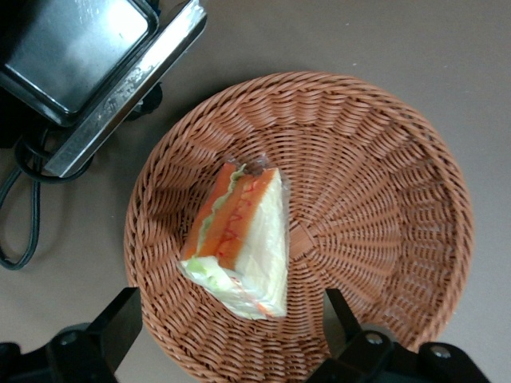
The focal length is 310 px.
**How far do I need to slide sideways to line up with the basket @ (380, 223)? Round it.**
13 centimeters right

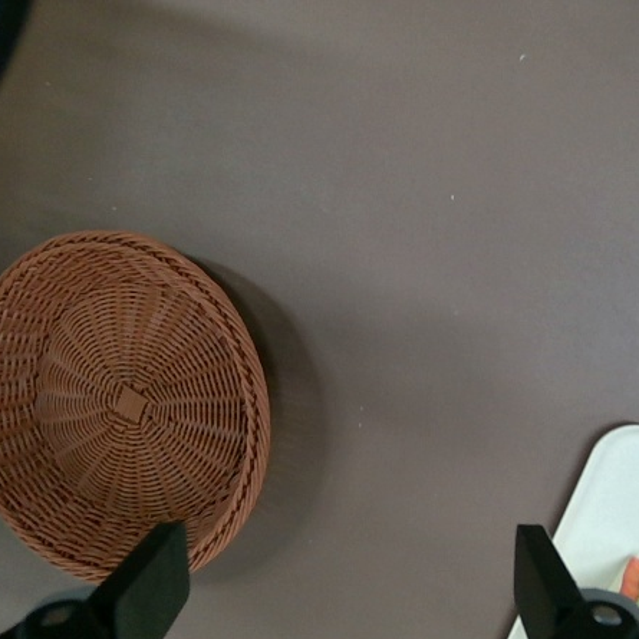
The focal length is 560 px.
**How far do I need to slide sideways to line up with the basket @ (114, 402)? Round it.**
23 centimeters left

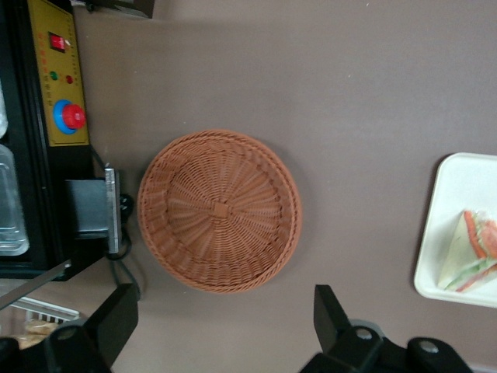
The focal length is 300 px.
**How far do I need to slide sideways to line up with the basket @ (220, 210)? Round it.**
4 centimeters left

